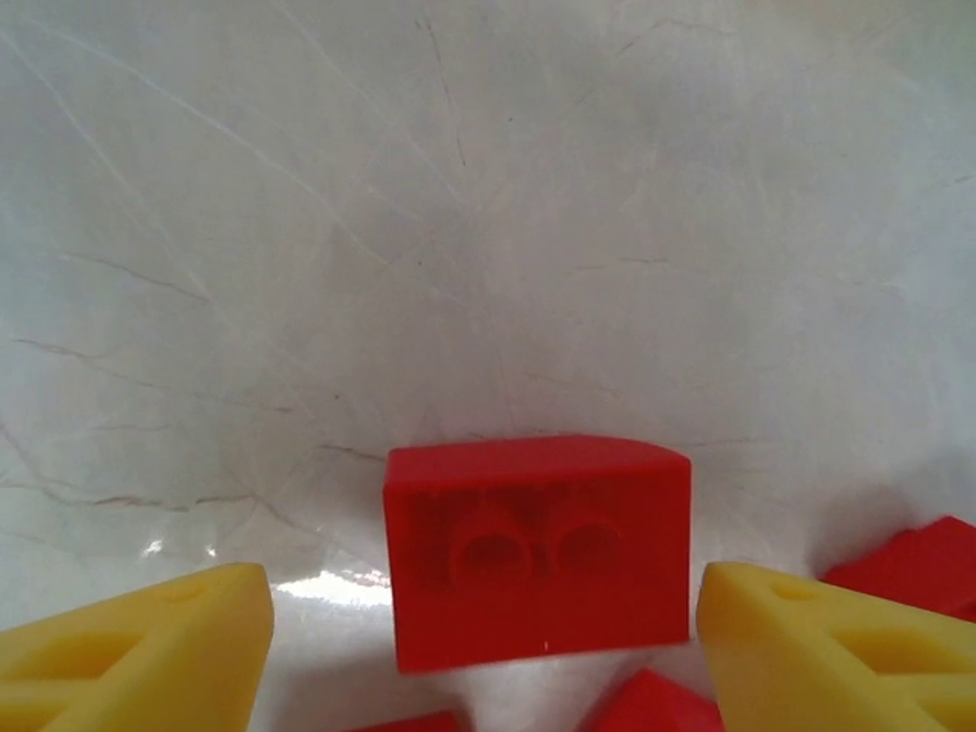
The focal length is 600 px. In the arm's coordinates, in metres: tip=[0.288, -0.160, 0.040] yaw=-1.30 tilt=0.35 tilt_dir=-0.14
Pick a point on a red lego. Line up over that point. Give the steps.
Red lego: at (540, 545)
Going straight down, the gripper lands at: (484, 594)
Gap right in the picture ≈ 0.008 m
Gap up in the picture ≈ 0.009 m
Picture right, in the arm's axes = (cos(yaw), sin(yaw)) = (cos(-1.30), sin(-1.30)) = (0.267, -0.964)
Picture up, in the arm's axes = (-sin(yaw), cos(yaw)) = (0.964, 0.267)
Move = gap right · picture right + gap up · picture up = 0.008 · (0.267, -0.964) + 0.009 · (0.964, 0.267) = (0.011, -0.005) m
Goal = tip + move = (0.288, -0.160) + (0.011, -0.005) = (0.299, -0.165) m
Distance to move = √(0.011² + (-0.005)²) = 0.012 m
Lined up before the move (within 0.02 m)? 0.012 < 0.02, so yes
